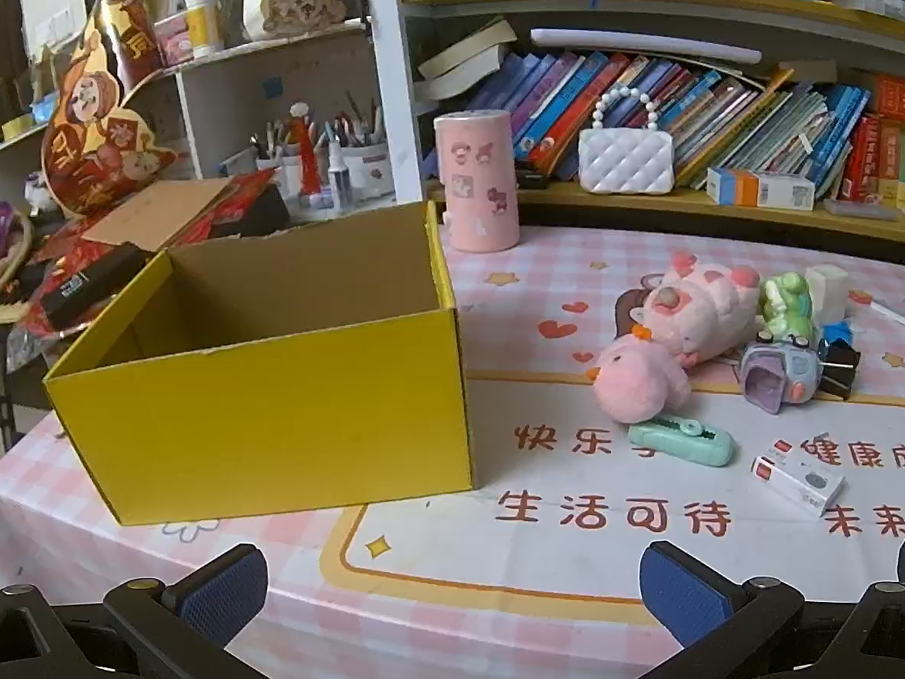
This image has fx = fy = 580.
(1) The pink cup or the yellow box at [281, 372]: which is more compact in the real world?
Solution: The pink cup
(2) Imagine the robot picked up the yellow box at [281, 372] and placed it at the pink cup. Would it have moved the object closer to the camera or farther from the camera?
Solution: Farther
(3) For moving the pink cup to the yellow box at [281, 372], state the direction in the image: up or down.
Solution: Down
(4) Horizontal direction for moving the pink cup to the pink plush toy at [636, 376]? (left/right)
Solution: Right
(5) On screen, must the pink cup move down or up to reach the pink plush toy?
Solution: Down
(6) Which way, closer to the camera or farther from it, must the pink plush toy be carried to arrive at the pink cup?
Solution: Farther
